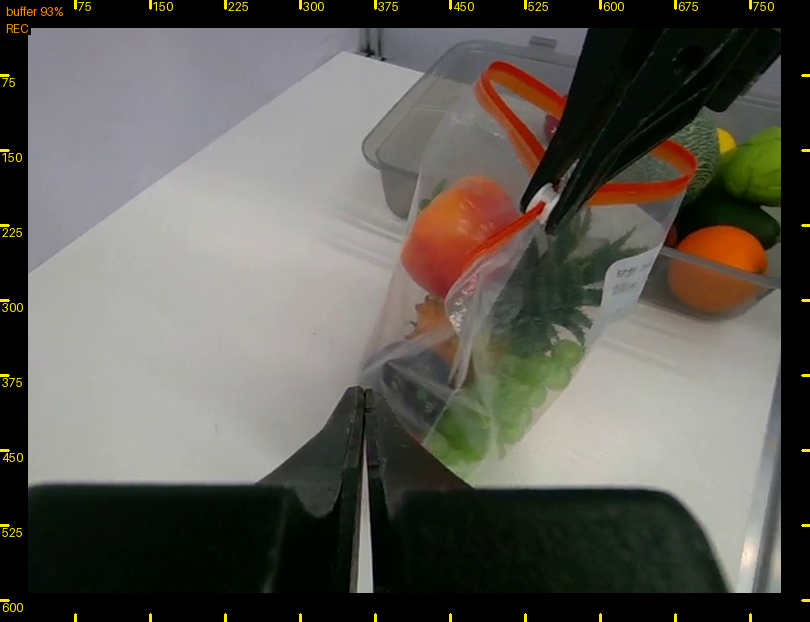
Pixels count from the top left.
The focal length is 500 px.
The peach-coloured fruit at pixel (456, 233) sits 178 mm from the gripper's fingertips.
